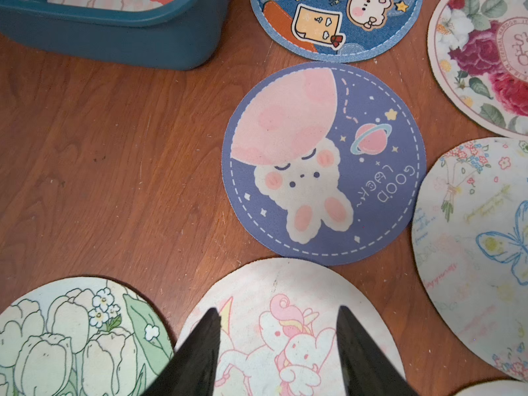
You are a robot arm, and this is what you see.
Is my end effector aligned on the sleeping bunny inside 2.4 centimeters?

Nope

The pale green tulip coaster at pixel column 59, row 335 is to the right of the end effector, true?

Nope

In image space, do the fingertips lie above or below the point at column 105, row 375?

Above

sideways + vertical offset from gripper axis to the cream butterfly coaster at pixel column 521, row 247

Right 19.2 centimeters / down 2.6 centimeters

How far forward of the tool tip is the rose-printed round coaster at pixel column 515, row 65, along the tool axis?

About 17.6 centimeters

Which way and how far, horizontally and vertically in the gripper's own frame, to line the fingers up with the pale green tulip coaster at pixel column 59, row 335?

Left 17.7 centimeters / down 8.5 centimeters

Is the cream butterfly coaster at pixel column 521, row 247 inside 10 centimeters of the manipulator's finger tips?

Nope

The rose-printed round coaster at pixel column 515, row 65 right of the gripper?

Yep

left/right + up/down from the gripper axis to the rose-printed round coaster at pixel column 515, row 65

Right 21.8 centimeters / up 9.6 centimeters

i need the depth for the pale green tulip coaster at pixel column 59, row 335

About 17.6 centimeters

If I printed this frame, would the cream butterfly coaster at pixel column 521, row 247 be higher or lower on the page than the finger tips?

Higher

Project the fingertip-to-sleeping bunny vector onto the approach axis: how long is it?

About 12.6 centimeters

